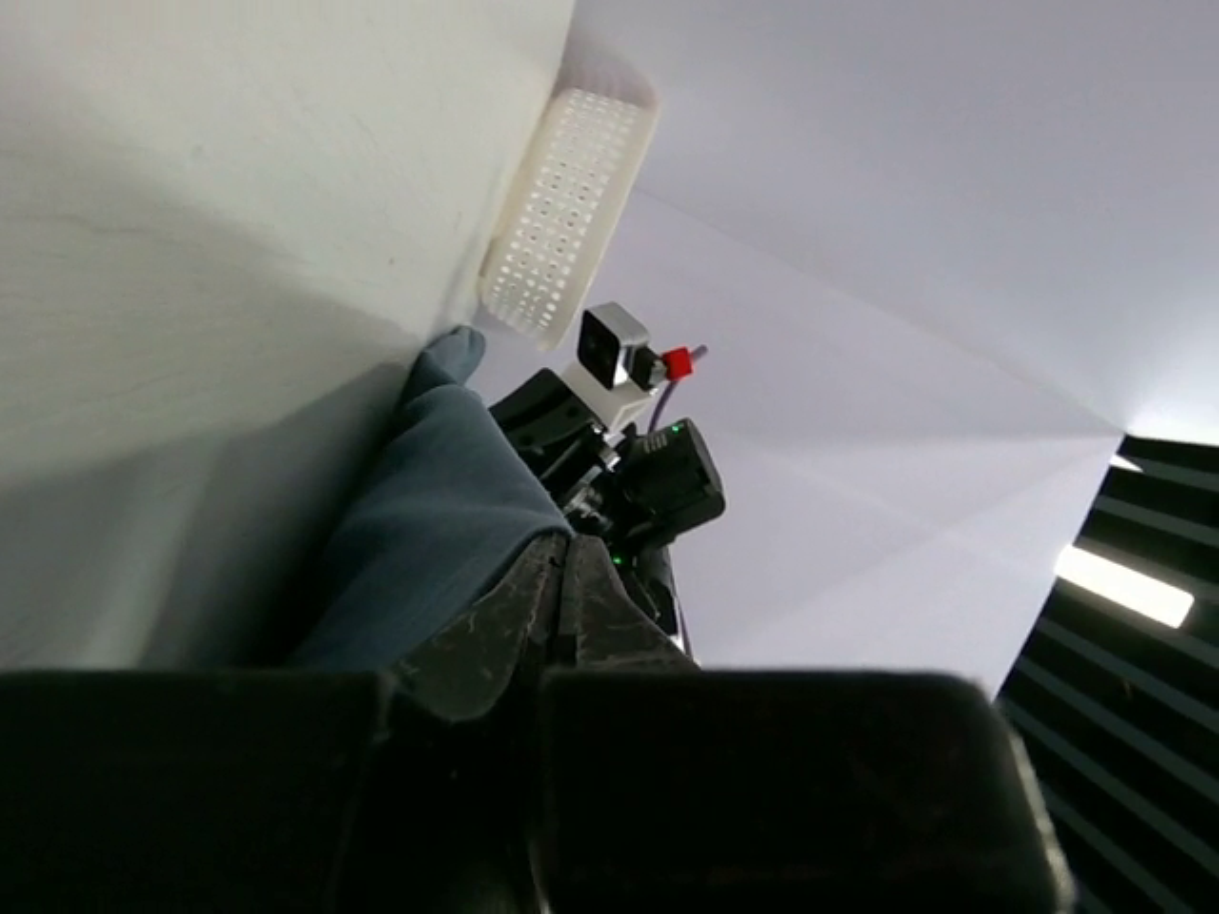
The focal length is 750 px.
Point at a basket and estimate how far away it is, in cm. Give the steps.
Position in the image: (562, 200)
Endpoints: (512, 326), (609, 100)
Size in the image = √((609 - 512)² + (326 - 100)²) = 246 px
Actual size ≈ 20.8 cm
Distance from the camera = focal length × actual size / size in the image = 750 × 20.8 / 246 = 63.4 cm
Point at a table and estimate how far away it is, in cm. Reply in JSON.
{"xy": [191, 286], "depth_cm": 8.8}
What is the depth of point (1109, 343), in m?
0.712
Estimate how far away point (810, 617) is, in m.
1.072
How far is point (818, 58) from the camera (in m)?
0.476
